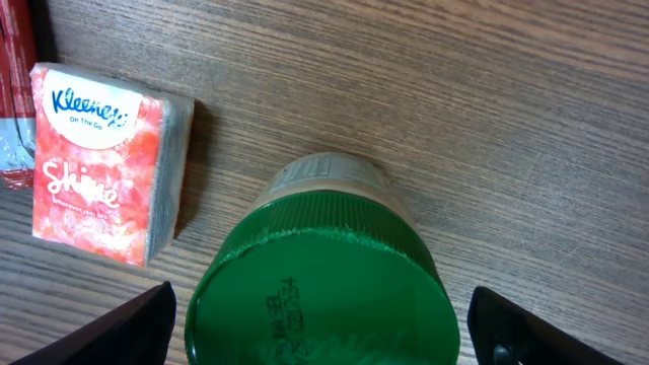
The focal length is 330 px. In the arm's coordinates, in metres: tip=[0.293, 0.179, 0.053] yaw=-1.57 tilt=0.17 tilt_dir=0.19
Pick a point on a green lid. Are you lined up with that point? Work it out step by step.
Green lid: at (319, 298)
Where the gripper would land: (320, 302)
Offset right in the image: about 0.001 m
Offset up in the image: about 0.014 m
Image right, in the arm's axes = (cos(yaw), sin(yaw)) = (cos(-1.57), sin(-1.57)) = (0.001, -1.000)
Image up, in the arm's axes = (-sin(yaw), cos(yaw)) = (1.000, 0.001)
Move = offset right * image right + offset up * image up = 0.001 * (0.001, -1.000) + 0.014 * (1.000, 0.001) = (0.014, -0.001) m
New position = tip + move = (0.293, 0.179) + (0.014, -0.001) = (0.307, 0.178) m
Distance to move = sqrt(0.014^2 + (-0.001)^2) = 0.014 m
Lined up (within 0.02 m)? 0.014 < 0.02, so yes
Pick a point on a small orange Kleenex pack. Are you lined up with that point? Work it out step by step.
Small orange Kleenex pack: at (102, 163)
Where the gripper would land: (320, 302)
Offset right in the image: about -0.086 m
Offset up in the image: about 0.032 m
Image right, in the arm's axes = (cos(yaw), sin(yaw)) = (cos(-1.57), sin(-1.57)) = (0.001, -1.000)
Image up, in the arm's axes = (-sin(yaw), cos(yaw)) = (1.000, 0.001)
Move = offset right * image right + offset up * image up = -0.086 * (0.001, -1.000) + 0.032 * (1.000, 0.001) = (0.032, 0.086) m
New position = tip + move = (0.293, 0.179) + (0.032, 0.086) = (0.325, 0.265) m
Distance to move = sqrt(0.032^2 + 0.086^2) = 0.092 m
Lined up (within 0.02 m)? 0.092 >= 0.02, so no
